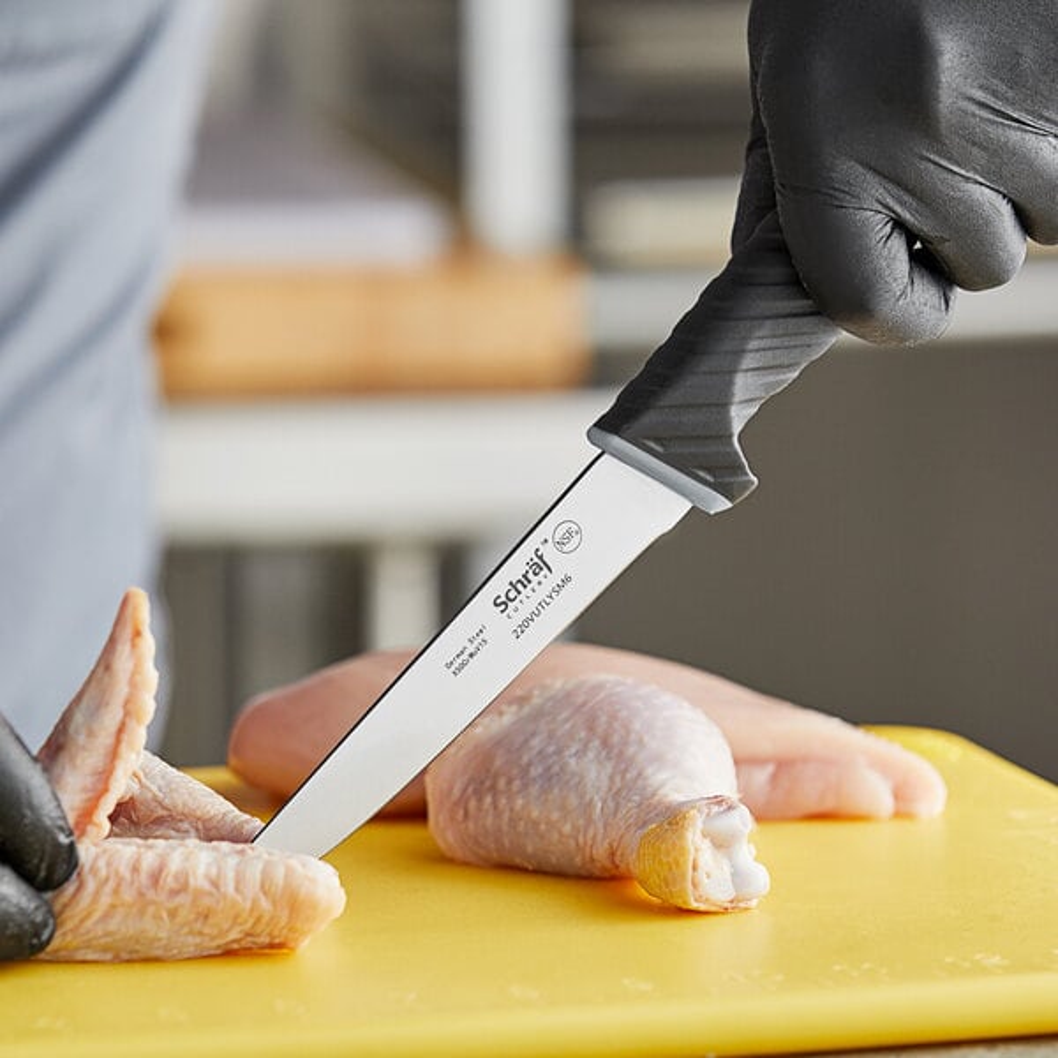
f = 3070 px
Question: How wide is the knife @ (584, 531) where the fingers would close on it? No need to be exact.
Answer: 1 inch

Question: Could you estimate how far the chicken breast @ (746, 718) is from the camera? No need to be exact.
Answer: 36 inches

Question: how long is the thing, the stainless steel blade @ (480, 649)
No need to be exact.
Answer: 6 inches

